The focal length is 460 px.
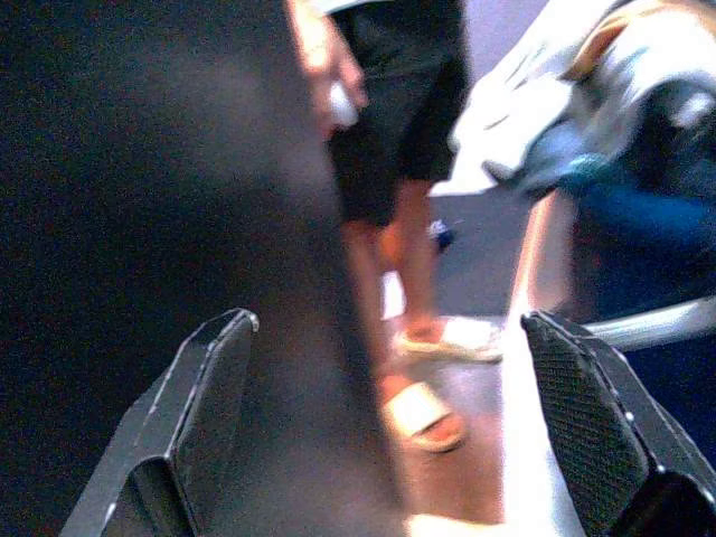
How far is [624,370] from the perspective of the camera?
80mm

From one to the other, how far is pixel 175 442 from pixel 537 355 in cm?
7.8

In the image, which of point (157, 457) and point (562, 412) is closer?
point (157, 457)

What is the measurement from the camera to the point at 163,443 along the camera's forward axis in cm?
6.5

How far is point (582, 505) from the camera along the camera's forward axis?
0.084 m

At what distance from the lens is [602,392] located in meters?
0.077

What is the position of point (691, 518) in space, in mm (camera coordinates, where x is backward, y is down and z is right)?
(-64, 35, 46)

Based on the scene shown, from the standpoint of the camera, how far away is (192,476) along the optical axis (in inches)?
2.83

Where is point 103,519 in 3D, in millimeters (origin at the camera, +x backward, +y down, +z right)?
(-61, 34, -35)

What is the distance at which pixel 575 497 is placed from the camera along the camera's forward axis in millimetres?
86

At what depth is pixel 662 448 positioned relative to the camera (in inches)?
2.61

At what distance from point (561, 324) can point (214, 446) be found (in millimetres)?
73

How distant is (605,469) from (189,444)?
0.220 feet

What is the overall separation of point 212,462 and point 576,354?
69 mm

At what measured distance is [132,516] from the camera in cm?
6.5

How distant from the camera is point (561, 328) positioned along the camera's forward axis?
0.315ft

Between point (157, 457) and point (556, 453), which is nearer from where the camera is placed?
point (157, 457)

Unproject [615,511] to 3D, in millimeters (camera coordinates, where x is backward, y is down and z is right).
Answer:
(-73, 39, 41)
